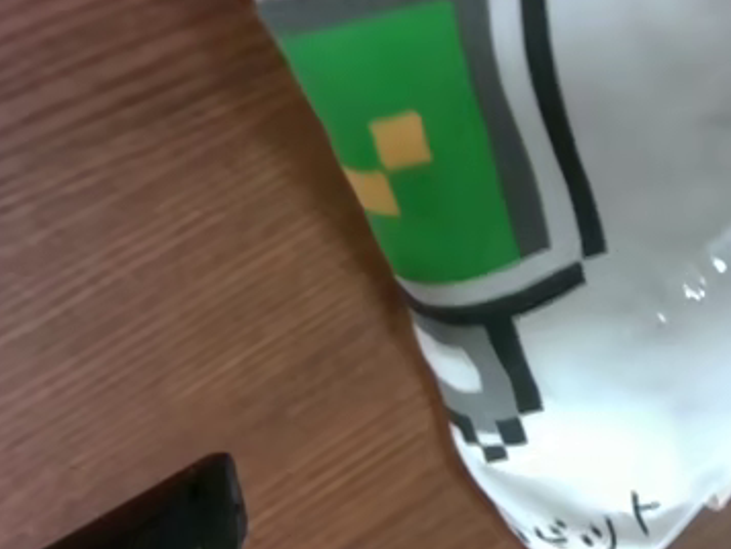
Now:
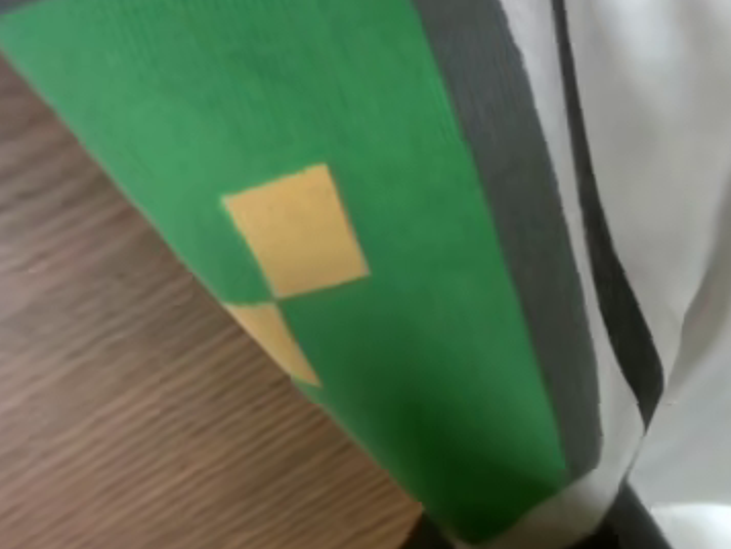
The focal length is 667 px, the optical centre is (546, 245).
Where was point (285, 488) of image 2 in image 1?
[336, 364]
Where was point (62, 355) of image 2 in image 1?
[170, 234]
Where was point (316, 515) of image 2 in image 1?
[358, 390]
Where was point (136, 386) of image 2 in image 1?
[226, 265]
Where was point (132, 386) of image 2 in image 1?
[223, 264]
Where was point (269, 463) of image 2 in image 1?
[325, 341]
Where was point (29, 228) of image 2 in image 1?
[160, 121]
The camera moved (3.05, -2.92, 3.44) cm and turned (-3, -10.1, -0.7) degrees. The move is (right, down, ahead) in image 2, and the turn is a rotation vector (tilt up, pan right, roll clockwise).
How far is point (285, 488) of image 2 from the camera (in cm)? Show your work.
In image 1: (336, 364)
Lens distortion: small
With the camera's turn undone = (336, 364) rotated by (3, 10.1, 0.7) degrees = (460, 323)
Disparity in x = 460 - 285 = 175 px
Pixels from centre = 460 - 546 = -86 px
Depth = (focal length * move right - pixels from centre * move ahead) / disparity = (667 * 3.05 - (-86) * 3.44) / 175 = (2034.35 - (-295.84)) / 175 = 2330.19 / 175 = 13.3 cm
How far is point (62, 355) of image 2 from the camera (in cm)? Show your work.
In image 1: (170, 234)
Lens distortion: small
With the camera's turn undone = (170, 234) rotated by (3, 10.1, 0.7) degrees = (312, 198)
Disparity in x = 312 - 62 = 250 px
Pixels from centre = 312 - 546 = -234 px
Depth = (focal length * move right - pixels from centre * move ahead) / disparity = (667 * 3.05 - (-234) * 3.44) / 250 = (2034.35 - (-804.96)) / 250 = 2839.31 / 250 = 11.4 cm
